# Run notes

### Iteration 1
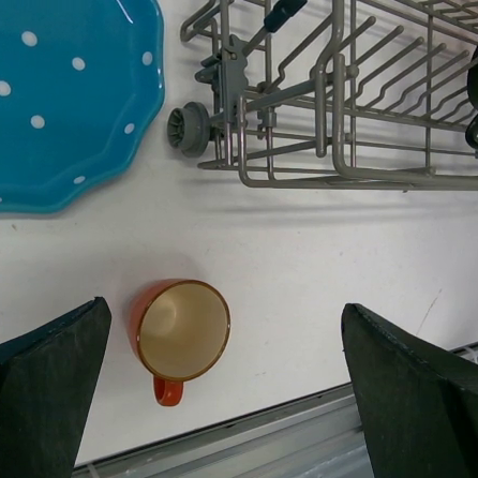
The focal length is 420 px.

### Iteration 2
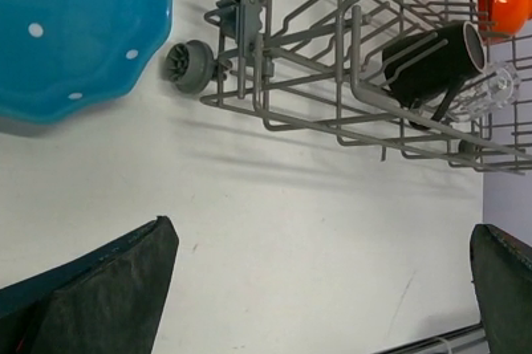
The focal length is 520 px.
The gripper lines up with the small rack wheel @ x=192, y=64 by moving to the left.
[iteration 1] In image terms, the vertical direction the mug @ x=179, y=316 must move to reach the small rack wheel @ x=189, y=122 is up.
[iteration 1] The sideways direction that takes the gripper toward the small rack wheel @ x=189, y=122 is left.
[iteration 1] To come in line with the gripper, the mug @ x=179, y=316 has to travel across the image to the right.
